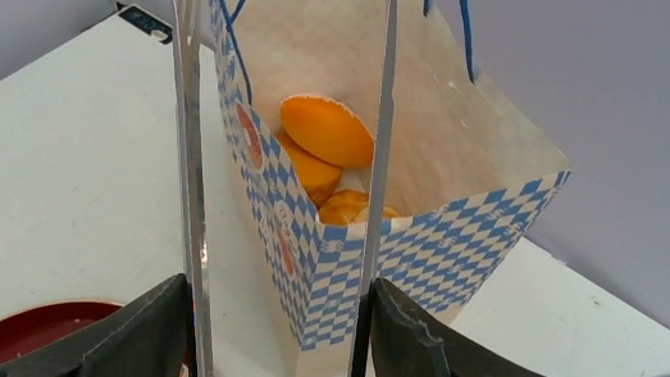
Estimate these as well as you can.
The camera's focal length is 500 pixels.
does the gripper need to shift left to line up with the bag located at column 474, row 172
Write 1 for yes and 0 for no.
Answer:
0
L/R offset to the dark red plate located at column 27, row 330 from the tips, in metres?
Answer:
0.263 m to the left.
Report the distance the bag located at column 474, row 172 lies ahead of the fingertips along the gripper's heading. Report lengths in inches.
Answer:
About 7.2 in.
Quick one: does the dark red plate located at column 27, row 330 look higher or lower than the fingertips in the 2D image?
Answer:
Lower.
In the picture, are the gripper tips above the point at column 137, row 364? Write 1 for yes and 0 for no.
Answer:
1.
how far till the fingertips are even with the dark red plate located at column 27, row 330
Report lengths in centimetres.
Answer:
About 15.3 cm.
